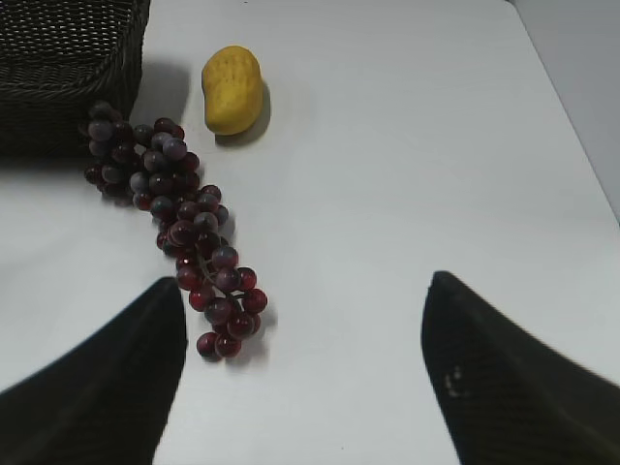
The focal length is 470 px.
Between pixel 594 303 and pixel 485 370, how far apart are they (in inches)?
13.64

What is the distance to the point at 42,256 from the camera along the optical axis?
400 millimetres

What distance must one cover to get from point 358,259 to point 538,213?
16.9 centimetres

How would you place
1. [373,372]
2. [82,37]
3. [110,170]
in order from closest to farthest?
[373,372], [110,170], [82,37]

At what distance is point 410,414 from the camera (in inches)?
12.75

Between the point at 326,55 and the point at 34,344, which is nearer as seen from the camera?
the point at 34,344

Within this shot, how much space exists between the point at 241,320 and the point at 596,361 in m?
0.256

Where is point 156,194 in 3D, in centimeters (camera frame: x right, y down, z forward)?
(-12.5, -1.7, 38.4)

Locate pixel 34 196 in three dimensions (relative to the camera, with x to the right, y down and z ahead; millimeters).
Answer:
(-254, -17, 439)

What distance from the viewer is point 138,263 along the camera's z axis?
395mm

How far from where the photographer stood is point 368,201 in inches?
17.12

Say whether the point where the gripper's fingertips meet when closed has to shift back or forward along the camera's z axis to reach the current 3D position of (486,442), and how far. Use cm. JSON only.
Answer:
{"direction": "back", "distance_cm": 3.4}

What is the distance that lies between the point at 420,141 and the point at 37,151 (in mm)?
373

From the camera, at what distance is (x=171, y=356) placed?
10.8cm

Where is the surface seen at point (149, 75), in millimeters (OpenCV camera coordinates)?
(-186, -160, 546)

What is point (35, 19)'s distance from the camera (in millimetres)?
522

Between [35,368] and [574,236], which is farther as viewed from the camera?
[574,236]

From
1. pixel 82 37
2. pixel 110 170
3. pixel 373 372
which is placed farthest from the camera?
pixel 82 37

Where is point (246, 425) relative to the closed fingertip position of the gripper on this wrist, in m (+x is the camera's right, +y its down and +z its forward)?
(-0.043, 0.116, 0.199)

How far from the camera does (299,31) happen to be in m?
0.599

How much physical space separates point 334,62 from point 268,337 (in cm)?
34.4

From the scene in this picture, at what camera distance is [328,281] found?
385 millimetres

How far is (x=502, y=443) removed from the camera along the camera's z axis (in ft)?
0.262

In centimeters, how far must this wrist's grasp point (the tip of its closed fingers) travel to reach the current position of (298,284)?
26.4

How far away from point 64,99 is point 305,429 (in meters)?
0.311

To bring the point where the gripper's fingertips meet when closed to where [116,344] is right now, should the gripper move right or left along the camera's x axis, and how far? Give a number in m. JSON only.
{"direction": "left", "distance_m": 0.034}

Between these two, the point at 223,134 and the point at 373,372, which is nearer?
the point at 373,372
